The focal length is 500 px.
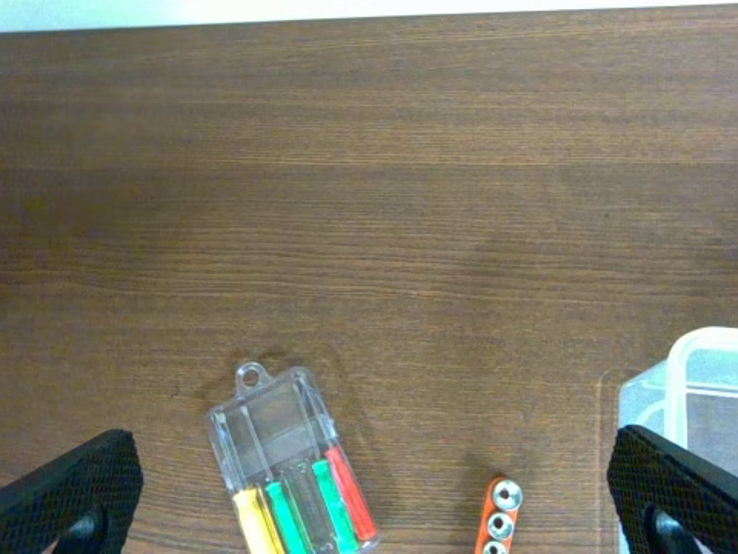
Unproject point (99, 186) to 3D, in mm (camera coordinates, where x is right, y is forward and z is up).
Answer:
(-216, 402, 72)

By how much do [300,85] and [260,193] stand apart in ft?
0.336

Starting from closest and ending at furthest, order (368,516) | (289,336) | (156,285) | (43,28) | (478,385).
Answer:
(368,516) < (478,385) < (289,336) < (156,285) < (43,28)

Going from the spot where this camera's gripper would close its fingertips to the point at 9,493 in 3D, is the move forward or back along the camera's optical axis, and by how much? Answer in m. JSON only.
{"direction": "back", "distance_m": 0.027}

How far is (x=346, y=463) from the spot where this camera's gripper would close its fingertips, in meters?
0.223

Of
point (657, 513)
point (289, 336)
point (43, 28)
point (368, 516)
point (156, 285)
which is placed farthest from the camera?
point (43, 28)

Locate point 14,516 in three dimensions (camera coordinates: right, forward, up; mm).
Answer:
(-46, 65, -31)

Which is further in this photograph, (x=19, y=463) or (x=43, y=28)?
(x=43, y=28)

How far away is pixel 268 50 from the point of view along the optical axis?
1.414 ft

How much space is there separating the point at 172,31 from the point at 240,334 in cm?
29.6

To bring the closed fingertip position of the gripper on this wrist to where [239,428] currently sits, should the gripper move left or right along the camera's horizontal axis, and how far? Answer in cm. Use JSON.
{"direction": "left", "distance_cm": 8.4}

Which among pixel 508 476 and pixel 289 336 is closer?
pixel 508 476

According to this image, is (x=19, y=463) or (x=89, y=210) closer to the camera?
(x=19, y=463)

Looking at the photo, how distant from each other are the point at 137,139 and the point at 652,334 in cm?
41.4

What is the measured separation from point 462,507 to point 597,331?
139mm

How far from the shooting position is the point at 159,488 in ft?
1.039

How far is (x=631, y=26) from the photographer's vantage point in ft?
1.299

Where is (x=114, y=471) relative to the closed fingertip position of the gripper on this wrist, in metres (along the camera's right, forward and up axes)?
(-0.045, -0.008, 0.000)

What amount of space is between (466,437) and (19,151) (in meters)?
0.428

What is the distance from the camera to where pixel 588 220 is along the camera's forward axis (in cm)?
34.5

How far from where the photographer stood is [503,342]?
32.3 centimetres

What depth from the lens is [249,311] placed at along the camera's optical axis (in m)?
0.350

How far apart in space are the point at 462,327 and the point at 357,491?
0.121 meters

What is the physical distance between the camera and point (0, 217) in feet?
1.322

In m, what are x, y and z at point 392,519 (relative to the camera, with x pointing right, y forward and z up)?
(0.014, 0.295, -0.144)

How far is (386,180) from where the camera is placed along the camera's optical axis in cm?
37.4

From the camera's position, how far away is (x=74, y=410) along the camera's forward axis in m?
0.341
